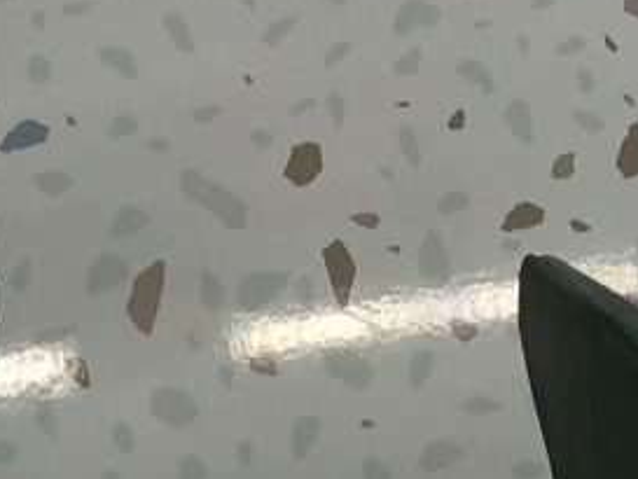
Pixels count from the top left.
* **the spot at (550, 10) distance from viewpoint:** 39 cm
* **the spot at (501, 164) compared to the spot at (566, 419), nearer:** the spot at (566, 419)
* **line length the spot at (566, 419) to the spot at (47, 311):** 25 cm
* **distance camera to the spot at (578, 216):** 37 cm
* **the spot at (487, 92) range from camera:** 38 cm
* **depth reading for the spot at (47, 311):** 34 cm
